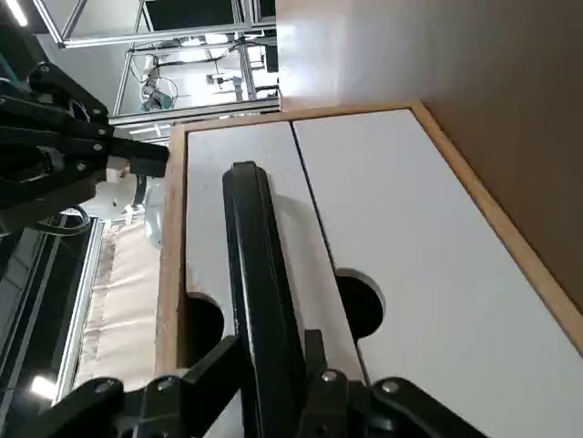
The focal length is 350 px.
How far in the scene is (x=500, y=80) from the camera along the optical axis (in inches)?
7.98

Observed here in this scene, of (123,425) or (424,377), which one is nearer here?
(123,425)

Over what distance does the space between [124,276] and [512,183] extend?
5.637ft

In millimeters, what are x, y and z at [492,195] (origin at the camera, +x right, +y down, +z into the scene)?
(127, -16, 223)

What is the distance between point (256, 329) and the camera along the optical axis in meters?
0.141

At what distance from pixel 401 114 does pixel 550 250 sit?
14.8 centimetres

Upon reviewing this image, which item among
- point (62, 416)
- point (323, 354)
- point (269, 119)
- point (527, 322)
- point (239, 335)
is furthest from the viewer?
point (269, 119)

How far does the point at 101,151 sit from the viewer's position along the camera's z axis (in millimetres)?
231

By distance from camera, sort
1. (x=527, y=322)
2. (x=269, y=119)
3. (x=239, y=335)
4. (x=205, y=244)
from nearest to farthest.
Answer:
(x=239, y=335), (x=527, y=322), (x=205, y=244), (x=269, y=119)

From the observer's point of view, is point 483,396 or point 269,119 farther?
point 269,119

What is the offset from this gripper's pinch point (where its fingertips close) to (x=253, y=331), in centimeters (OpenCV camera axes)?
(-0.7, -1.0, -1.5)

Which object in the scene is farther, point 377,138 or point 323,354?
point 377,138

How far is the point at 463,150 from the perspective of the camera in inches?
9.75

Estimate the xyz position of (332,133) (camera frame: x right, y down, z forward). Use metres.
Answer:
(0.031, -0.066, 0.269)

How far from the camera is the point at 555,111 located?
0.170m

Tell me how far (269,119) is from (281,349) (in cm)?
19.8

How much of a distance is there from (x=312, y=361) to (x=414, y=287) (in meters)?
0.086

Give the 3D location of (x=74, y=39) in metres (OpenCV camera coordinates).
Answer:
(-1.069, -0.884, 1.711)

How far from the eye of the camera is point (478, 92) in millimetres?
222

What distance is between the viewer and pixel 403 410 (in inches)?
3.61

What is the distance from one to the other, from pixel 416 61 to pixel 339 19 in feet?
0.789

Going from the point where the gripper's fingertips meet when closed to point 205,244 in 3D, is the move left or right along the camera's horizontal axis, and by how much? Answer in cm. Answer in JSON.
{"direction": "left", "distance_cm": 4.2}

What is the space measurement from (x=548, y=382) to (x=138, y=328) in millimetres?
1563

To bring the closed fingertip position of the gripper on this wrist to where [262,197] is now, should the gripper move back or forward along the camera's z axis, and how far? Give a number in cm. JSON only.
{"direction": "forward", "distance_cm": 4.6}

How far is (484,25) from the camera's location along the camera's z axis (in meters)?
0.210

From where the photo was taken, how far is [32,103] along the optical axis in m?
0.227

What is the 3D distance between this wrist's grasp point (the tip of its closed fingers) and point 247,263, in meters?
0.038
